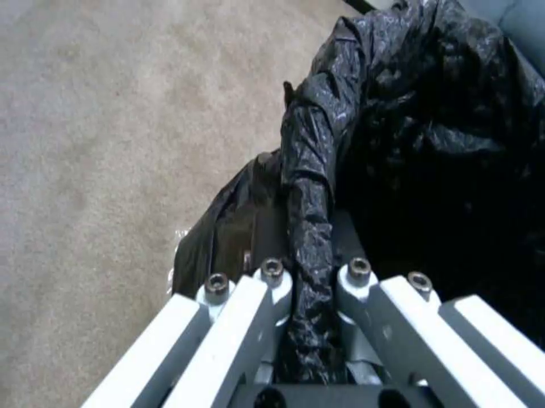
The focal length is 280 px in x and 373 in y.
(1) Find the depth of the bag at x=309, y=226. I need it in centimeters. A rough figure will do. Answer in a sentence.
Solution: The range from the camera to the bag at x=309, y=226 is 10 cm.
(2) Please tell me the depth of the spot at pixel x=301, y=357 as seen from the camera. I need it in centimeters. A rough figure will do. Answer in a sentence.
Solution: From the look of it, the spot at pixel x=301, y=357 is 9 cm from the camera.
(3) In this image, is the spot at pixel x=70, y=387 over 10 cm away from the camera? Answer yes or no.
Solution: yes
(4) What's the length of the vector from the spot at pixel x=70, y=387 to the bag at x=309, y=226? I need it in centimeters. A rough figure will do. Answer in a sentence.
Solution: Taking depth into account, the spot at pixel x=70, y=387 and the bag at x=309, y=226 are 37 cm apart.
